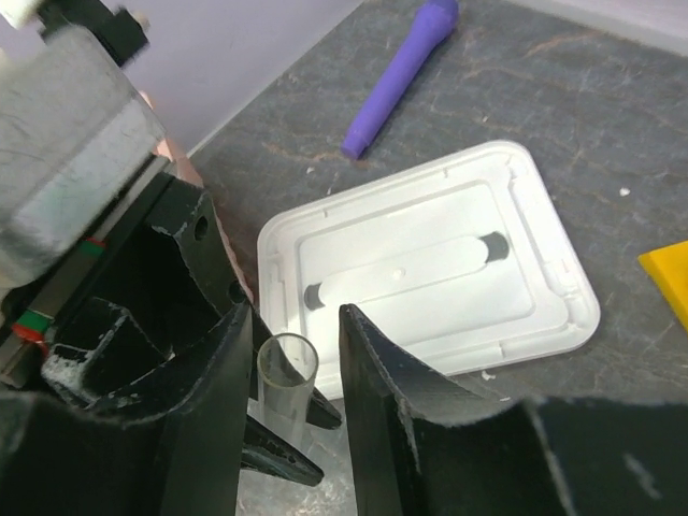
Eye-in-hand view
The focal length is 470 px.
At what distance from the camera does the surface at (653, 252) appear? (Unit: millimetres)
384mm
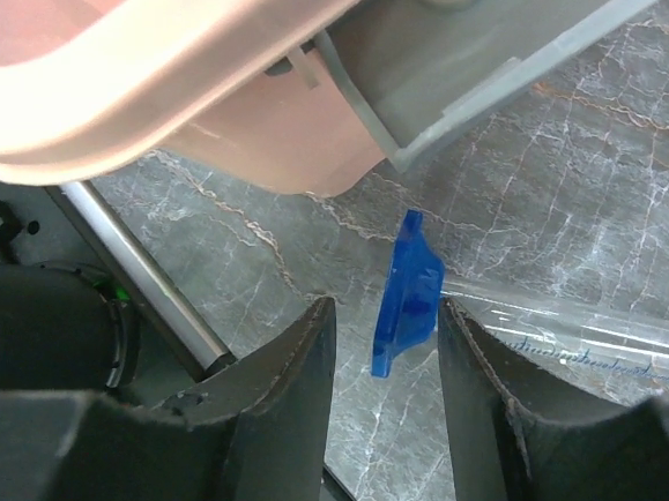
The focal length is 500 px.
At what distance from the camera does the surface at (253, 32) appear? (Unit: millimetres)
64mm
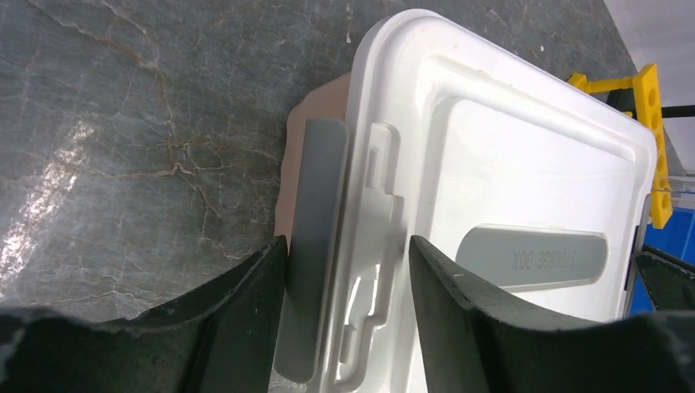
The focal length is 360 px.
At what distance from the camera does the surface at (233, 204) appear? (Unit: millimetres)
263mm
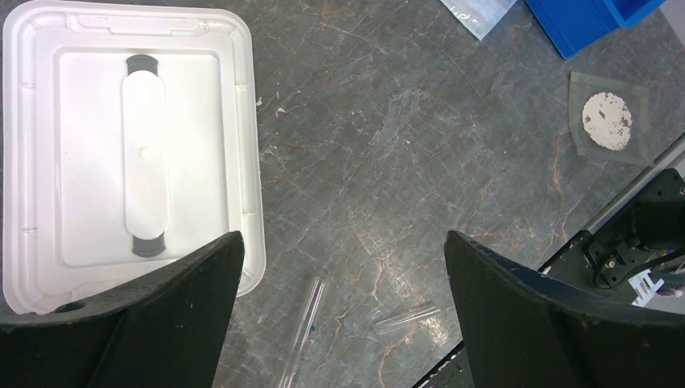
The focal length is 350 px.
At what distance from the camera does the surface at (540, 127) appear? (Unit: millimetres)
456mm
